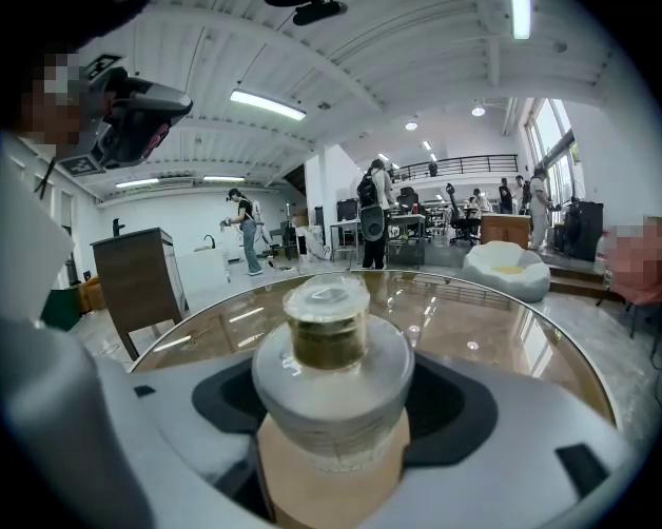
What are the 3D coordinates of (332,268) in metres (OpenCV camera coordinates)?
(0.028, 0.066, 2.831)

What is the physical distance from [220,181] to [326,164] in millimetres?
3702

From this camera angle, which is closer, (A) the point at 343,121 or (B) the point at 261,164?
(A) the point at 343,121

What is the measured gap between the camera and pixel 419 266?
7.518 feet

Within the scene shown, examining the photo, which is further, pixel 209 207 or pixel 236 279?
pixel 209 207

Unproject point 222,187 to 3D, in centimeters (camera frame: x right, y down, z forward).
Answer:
(-360.0, -259.0, 443.1)

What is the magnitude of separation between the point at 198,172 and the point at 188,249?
2.420 m

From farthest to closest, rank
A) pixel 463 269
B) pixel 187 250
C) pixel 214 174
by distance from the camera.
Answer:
pixel 187 250
pixel 214 174
pixel 463 269

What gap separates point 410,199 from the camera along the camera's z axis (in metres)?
2.799

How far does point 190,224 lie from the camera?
4.110 metres

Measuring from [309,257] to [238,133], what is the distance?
3.053 metres

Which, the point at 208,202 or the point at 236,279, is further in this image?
the point at 208,202

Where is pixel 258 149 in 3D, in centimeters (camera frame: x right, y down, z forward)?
(-182.1, -290.3, 330.4)

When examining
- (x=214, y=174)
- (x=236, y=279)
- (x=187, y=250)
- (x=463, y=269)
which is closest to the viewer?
(x=463, y=269)

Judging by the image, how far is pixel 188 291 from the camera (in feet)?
6.296

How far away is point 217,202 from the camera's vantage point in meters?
4.569

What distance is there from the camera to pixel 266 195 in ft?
17.585

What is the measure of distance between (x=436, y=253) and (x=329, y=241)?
2.268 m

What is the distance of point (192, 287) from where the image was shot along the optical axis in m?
1.965

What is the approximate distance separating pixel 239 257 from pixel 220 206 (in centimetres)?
193.1

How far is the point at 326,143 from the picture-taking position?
315.8 cm

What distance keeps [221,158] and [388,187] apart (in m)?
4.286

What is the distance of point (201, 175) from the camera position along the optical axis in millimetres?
3549
